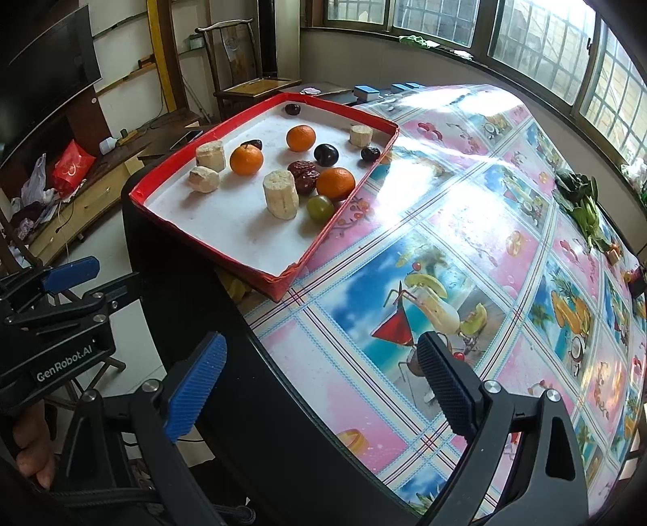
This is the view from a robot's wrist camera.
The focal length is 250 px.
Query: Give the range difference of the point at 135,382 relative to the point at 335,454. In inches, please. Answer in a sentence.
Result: Subtracting the depth of the point at 335,454 from that of the point at 135,382 gives 23.9 in.
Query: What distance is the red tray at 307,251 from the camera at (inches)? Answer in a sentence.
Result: The z-distance from the camera to the red tray at 307,251 is 6.7 in.
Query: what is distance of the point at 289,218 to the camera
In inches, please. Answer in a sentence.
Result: The distance between the camera and the point at 289,218 comes out to 8.6 in.
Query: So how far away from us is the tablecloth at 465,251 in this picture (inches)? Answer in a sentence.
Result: In this image, the depth of the tablecloth at 465,251 is roughly 8.6 in.
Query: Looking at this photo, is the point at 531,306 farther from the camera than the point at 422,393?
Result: yep
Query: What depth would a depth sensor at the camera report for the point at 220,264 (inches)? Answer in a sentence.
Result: From the viewpoint of this photo, the point at 220,264 is 6.9 in away.
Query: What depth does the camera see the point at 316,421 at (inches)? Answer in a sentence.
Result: The distance between the camera and the point at 316,421 comes out to 5.5 in.
